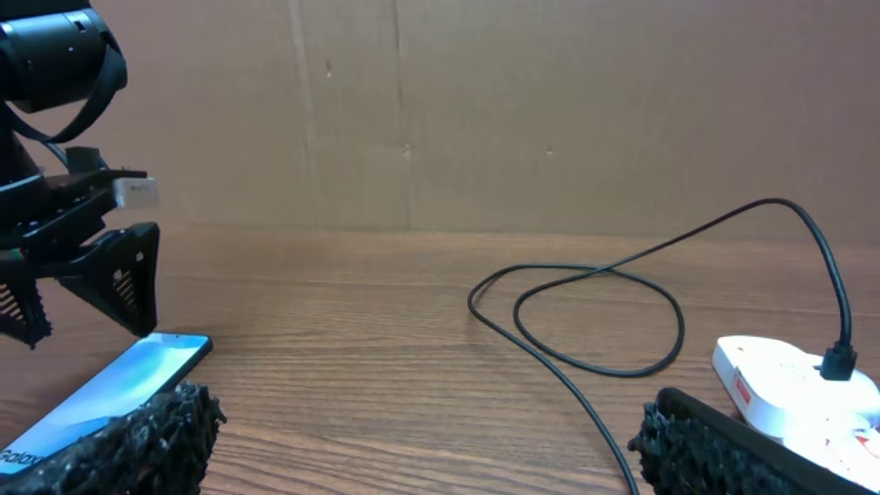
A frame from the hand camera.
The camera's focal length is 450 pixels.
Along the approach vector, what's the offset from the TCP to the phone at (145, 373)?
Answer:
228 mm
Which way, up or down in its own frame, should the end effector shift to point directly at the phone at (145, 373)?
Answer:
down
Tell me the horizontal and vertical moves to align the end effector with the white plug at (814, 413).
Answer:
right 220 mm, then down 125 mm
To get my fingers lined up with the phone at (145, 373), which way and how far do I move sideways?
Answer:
left 253 mm
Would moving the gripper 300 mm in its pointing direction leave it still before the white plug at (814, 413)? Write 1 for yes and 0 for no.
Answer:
0
